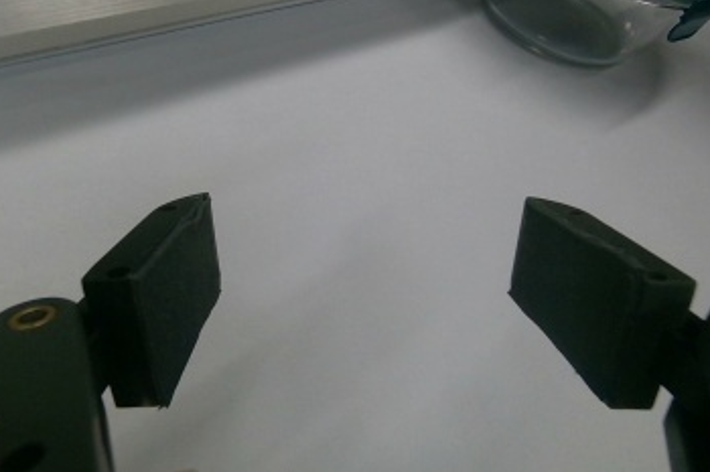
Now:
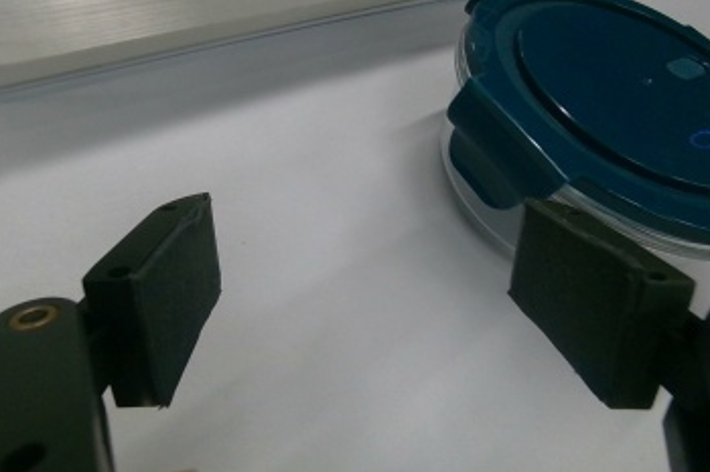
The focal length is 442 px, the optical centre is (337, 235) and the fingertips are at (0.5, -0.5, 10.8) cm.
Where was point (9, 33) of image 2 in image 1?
out of view
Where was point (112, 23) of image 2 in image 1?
[72, 1]
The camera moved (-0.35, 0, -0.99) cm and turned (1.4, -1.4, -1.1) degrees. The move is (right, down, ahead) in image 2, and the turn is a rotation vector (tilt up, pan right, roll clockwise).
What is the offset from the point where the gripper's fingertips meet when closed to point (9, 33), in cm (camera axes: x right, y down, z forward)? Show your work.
Same point in image 1: out of view, so can't triangulate
Depth by eye: about 19.7 cm
Right of the camera: about -14.8 cm
Down from the camera: about -9.1 cm
From the fingertips = (right, down, depth) - fingertips = (-14.8, -9.1, 19.7) - (0.5, -0.5, 10.8) = (-15.3, -8.6, 8.9) cm
If I closed now, would that point be between the fingertips? no
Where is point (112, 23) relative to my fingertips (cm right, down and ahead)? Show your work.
Same point in image 1: (72, 1)
Lens distortion: small
With the camera's turn undone = (72, 1) rotated by (-1.4, 1.4, 1.1) degrees = (94, 13)
Disparity in x = 94 - 112 = -18 px
Pixels from centre = 94 - 337 = -243 px
Depth = (focal length * move right - pixels from centre * move ahead) / disparity = (442 * (-0.35) - (-243) * (-0.99)) / (-18) = (-154.7 - 240.57) / (-18) = -395.27 / (-18) = 22.0 cm
Right of the camera: about -11.3 cm
Down from the camera: about -10.7 cm
From the fingertips = (right, down, depth) - fingertips = (-11.3, -10.7, 22.0) - (0.5, -0.5, 10.8) = (-11.8, -10.2, 11.2) cm
If I closed now, would that point be between the fingertips? no
